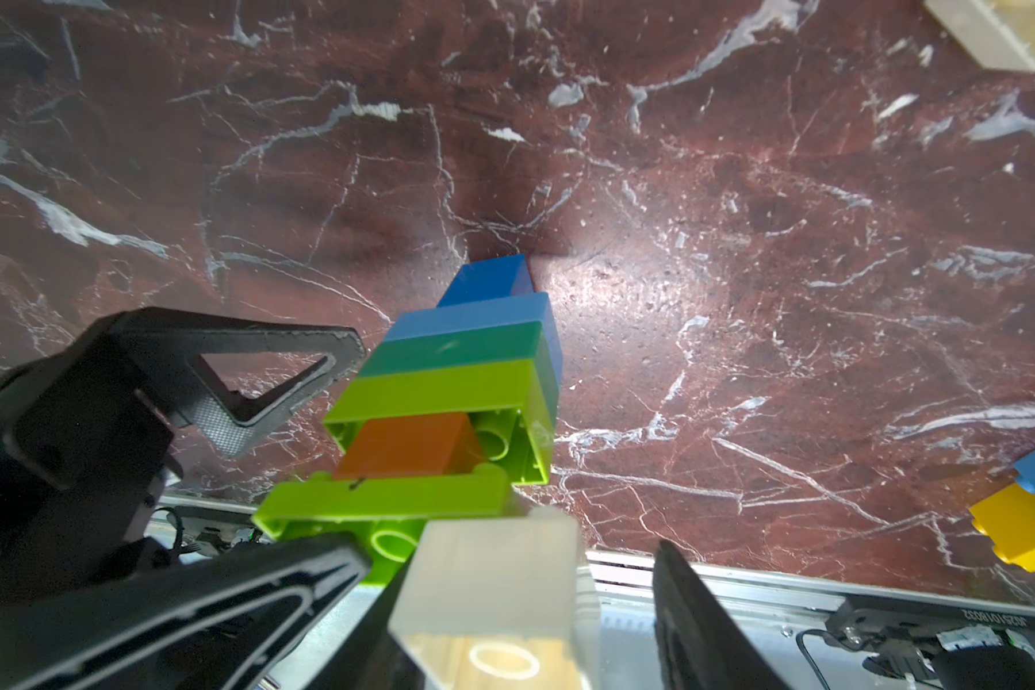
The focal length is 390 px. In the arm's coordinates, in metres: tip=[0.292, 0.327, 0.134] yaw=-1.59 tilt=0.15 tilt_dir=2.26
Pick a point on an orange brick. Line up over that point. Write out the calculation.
Orange brick: pixel (431, 444)
Where the gripper would land: (557, 454)
Error right in the image ≈ -0.032 m
Error up in the image ≈ 0.017 m
Image right, in the arm's axes = (cos(yaw), sin(yaw)) = (cos(-1.59), sin(-1.59)) = (-0.019, -1.000)
Image up, in the arm's axes = (-sin(yaw), cos(yaw)) = (1.000, -0.019)
Move = error right × image right + error up × image up = -0.032 × (-0.019, -1.000) + 0.017 × (1.000, -0.019) = (0.018, 0.032) m
New position = tip + move = (0.292, 0.327) + (0.018, 0.032) = (0.310, 0.359) m
Distance to move = √(0.018² + 0.032²) = 0.037 m
Already lined up (within 0.02 m)? 0.037 ≥ 0.02, so no
